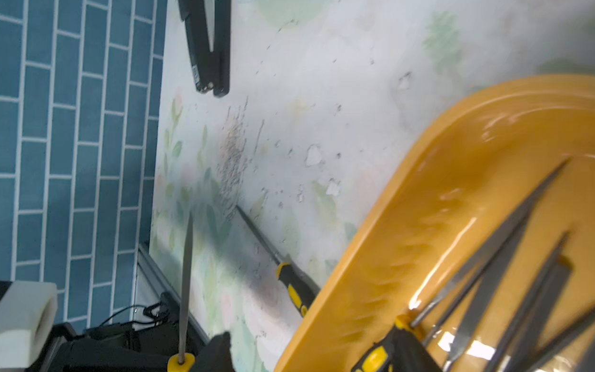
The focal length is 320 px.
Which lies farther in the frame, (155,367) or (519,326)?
(155,367)

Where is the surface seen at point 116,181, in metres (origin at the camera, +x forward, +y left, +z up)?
(0.677, 0.377, 0.010)

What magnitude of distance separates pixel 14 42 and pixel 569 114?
744 millimetres

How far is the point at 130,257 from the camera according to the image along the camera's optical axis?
72.5 cm

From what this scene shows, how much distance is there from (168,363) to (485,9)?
0.935ft

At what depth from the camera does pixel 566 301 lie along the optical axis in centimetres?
14.4

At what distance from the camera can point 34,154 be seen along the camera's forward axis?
1.910 ft

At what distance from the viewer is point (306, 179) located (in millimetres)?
286

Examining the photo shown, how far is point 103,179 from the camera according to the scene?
0.660 m

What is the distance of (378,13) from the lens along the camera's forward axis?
0.733ft

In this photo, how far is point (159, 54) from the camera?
678 millimetres

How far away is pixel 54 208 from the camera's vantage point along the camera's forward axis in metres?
0.619

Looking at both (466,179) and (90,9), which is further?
(90,9)

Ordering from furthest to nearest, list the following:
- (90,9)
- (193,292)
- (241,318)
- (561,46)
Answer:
(90,9)
(193,292)
(241,318)
(561,46)

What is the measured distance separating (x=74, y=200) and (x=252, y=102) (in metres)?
0.489

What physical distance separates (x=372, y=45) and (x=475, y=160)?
0.392ft

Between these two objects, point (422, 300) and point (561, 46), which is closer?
point (561, 46)

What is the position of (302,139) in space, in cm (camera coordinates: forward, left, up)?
(29.1, -0.5, 4.0)

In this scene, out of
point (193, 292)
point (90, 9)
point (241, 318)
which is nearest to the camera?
point (241, 318)

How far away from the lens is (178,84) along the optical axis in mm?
550

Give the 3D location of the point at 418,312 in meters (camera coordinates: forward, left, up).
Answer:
(0.196, -0.072, -0.069)

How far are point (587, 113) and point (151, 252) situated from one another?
2.284ft

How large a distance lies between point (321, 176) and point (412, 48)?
0.116 metres
